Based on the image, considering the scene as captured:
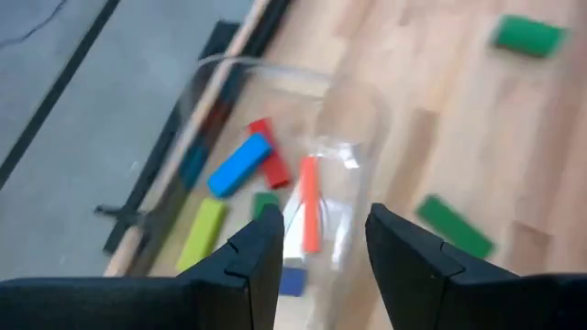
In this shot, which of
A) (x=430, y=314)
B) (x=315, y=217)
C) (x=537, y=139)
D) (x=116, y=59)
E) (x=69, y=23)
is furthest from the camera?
(x=69, y=23)

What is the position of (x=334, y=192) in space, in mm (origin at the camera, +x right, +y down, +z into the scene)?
(40, 26, 311)

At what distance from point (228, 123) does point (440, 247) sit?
0.306 metres

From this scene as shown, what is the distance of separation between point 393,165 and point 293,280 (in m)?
0.154

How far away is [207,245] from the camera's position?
297 mm

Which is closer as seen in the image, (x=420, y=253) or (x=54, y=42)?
(x=420, y=253)

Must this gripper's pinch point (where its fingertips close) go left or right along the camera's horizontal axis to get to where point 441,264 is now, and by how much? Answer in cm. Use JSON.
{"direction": "right", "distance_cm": 2.1}

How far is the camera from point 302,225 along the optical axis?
29.6 centimetres

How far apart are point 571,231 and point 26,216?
184.8 centimetres

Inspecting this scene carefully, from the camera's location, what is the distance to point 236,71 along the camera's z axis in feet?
1.155

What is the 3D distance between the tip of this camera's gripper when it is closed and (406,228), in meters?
0.034

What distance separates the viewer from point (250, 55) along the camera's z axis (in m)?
0.357

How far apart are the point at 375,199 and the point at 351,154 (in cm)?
5.4

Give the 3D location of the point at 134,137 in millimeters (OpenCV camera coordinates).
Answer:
(-758, -140, 1381)

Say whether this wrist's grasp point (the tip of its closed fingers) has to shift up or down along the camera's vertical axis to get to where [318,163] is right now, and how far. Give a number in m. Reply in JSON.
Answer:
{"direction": "up", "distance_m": 0.024}

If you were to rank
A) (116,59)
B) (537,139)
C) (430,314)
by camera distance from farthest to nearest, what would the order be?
1. (116,59)
2. (537,139)
3. (430,314)

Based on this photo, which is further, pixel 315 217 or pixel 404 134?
pixel 404 134

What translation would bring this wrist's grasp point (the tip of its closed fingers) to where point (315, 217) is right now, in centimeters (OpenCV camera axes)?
(0.7, 2.7, 16.8)

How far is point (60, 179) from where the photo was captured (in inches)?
54.12

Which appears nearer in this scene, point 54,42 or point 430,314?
point 430,314

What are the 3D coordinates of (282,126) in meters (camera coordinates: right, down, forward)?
(-0.016, -0.047, 0.338)

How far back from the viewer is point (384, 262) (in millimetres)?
87

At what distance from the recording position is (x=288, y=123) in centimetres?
33.8

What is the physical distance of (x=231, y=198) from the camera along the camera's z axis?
0.320m

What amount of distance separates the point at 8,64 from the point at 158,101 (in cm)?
94.6

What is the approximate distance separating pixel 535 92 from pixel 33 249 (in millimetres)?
1779

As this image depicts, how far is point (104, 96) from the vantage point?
1469mm
